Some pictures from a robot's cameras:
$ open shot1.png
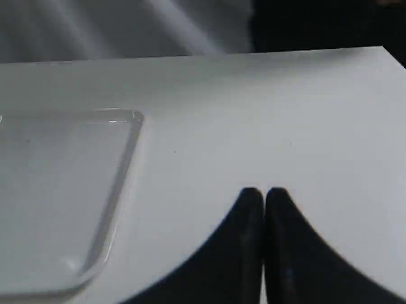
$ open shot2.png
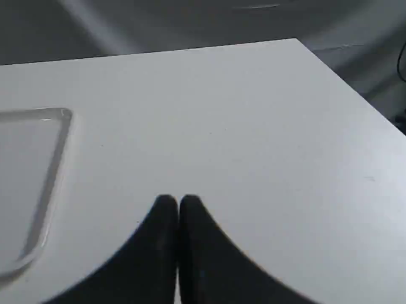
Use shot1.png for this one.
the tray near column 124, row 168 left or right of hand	left
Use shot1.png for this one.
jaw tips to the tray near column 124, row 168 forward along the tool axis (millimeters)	263
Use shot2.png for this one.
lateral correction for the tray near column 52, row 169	left
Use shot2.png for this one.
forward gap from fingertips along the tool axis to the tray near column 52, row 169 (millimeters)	261
